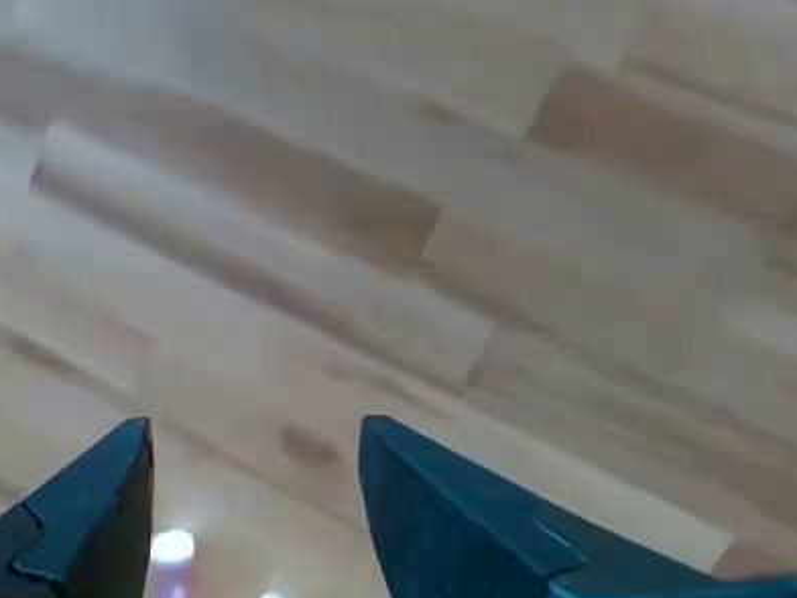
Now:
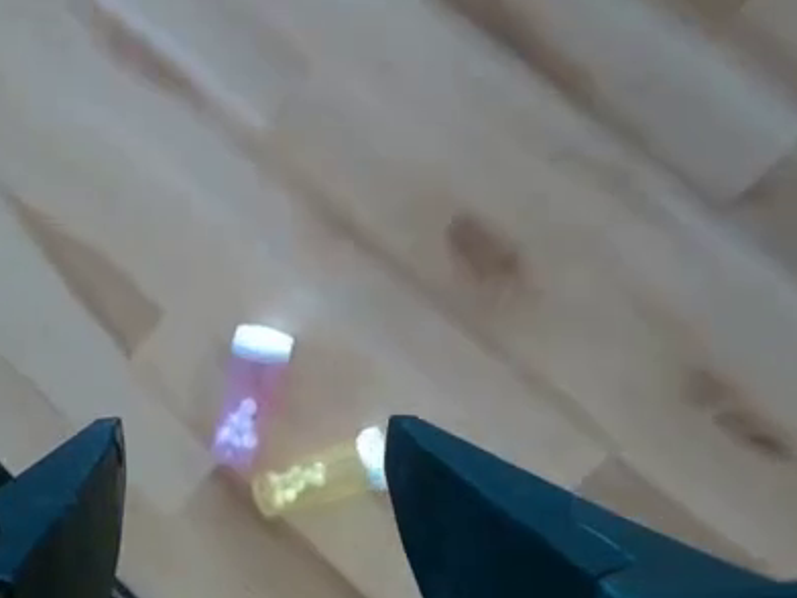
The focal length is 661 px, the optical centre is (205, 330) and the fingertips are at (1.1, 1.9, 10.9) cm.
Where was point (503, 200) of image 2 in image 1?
[311, 410]
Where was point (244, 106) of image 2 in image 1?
[117, 377]
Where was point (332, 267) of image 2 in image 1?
[206, 480]
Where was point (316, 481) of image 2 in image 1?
out of view
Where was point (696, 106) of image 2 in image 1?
[416, 324]
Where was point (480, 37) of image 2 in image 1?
[259, 301]
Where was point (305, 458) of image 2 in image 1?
out of view
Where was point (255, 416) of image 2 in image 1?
out of view
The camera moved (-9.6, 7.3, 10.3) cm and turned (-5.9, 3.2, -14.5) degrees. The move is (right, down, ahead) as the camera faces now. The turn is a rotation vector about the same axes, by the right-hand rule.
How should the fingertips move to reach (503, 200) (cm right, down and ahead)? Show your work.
Same point in image 1: (311, 410)
Lens distortion: small
With the camera's turn undone = (311, 410) rotated by (5.9, -3.2, 14.5) degrees = (259, 361)
Parallax in x = 259 - 503 = -244 px
Pixels from centre = 259 - 205 = 54 px
Depth = (focal length * move right - pixels from centre * move ahead) / parallax = (661 * (-9.6) - 54 * 10.3) / (-244) = (-6345.6 - 556.2) / (-244) = -6901.8 / (-244) = 28.3 cm
Right of the camera = (x - centre x) * depth / focal length = (503 - 205) * 28.3 / 661 = 12.8 cm
Down from the camera = (y - centre y) * depth / focal length = (200 - 330) * 28.3 / 661 = -5.6 cm
From the fingertips = (right, down, depth) - fingertips = (12.8, -5.6, 28.3) - (1.1, 1.9, 10.9) = (11.7, -7.5, 17.4) cm
Is that point where the fingertips would close? no
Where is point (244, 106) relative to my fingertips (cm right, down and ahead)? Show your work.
Same point in image 1: (117, 377)
Lens distortion: small
With the camera's turn undone = (117, 377) rotated by (5.9, -3.2, 14.5) degrees = (79, 281)
Parallax in y = 281 - 106 = 175 px
Pixels from centre = 281 - 330 = -49 px
Depth = (focal length * move down - pixels from centre * move ahead) / parallax = (661 * 7.3 - (-49) * 10.3) / 175 = (4825.3 - (-504.7)) / 175 = 5330 / 175 = 30.5 cm
Right of the camera = (x - centre x) * depth / focal length = (244 - 205) * 30.5 / 661 = 1.8 cm
Down from the camera = (y - centre y) * depth / focal length = (106 - 330) * 30.5 / 661 = -10.3 cm
From the fingertips = (right, down, depth) - fingertips = (1.8, -10.3, 30.5) - (1.1, 1.9, 10.9) = (0.7, -12.2, 19.6) cm
Is that point where the fingertips would close? no
